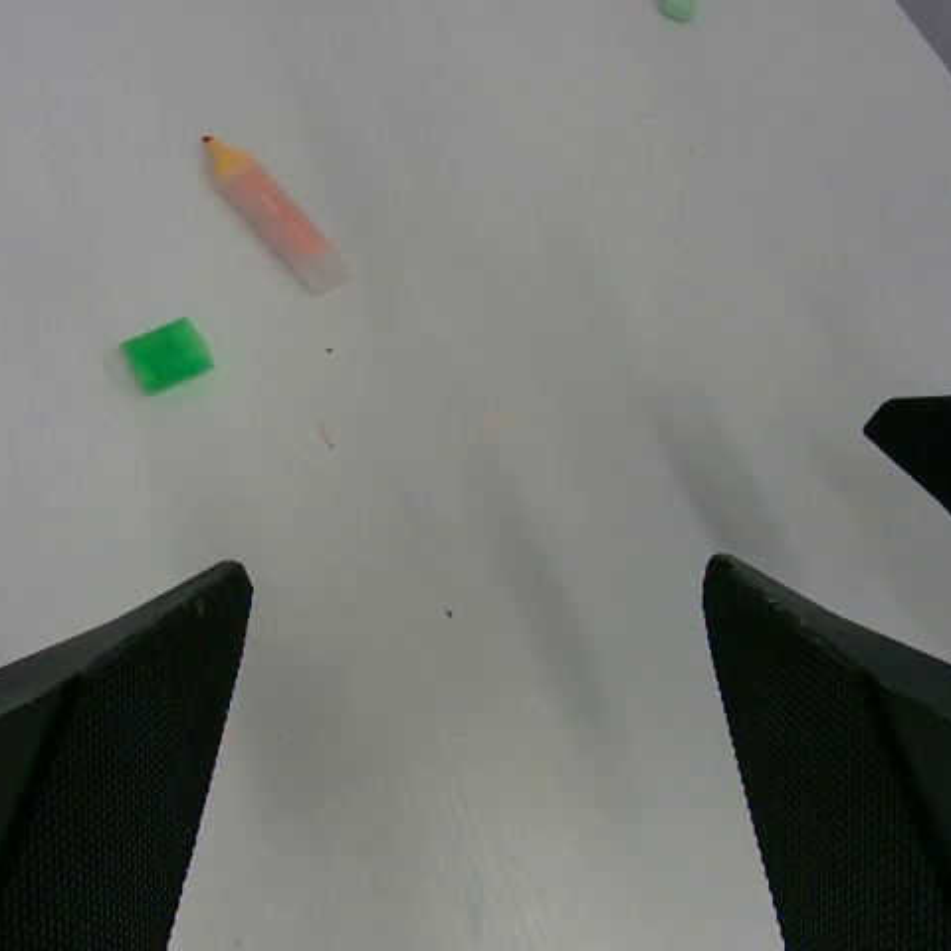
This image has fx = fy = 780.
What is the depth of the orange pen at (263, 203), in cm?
41.0
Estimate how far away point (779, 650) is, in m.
0.11
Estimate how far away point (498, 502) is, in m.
0.36
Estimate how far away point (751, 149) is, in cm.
51.4
